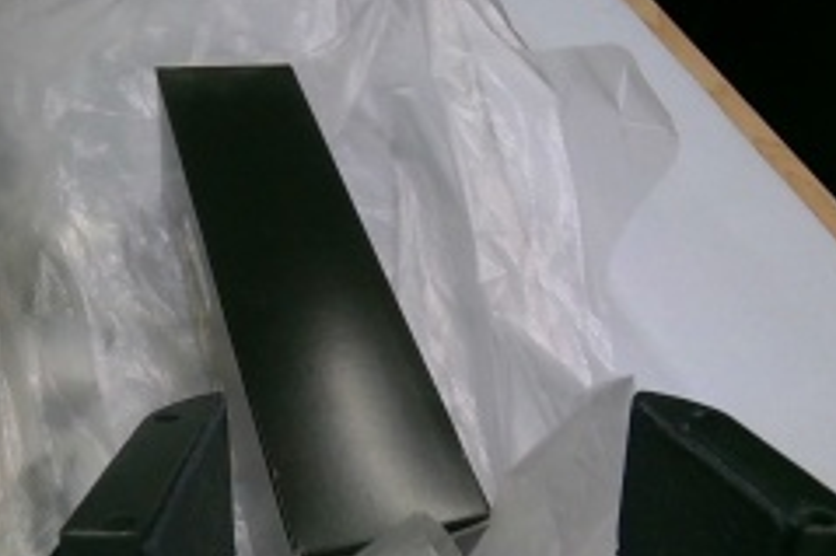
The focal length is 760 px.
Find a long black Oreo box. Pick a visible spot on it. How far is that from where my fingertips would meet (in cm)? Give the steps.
Where the fingertips would meet: pixel (422, 439), depth ≈ 11.2 cm
Long black Oreo box: pixel (362, 445), depth ≈ 17.9 cm
Forward = object depth - fingertip depth = 17.9 - 11.2 = 6.7 cm
Right of the fingertips ≈ -0.9 cm
Down from the fingertips ≈ 0.6 cm
Total distance = √(forward² + right² + down²) = √(6.7² + (-0.9)² + 0.6²) = 6.8 cm
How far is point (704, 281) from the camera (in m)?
0.336
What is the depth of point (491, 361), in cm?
25.8
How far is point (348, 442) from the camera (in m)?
0.180
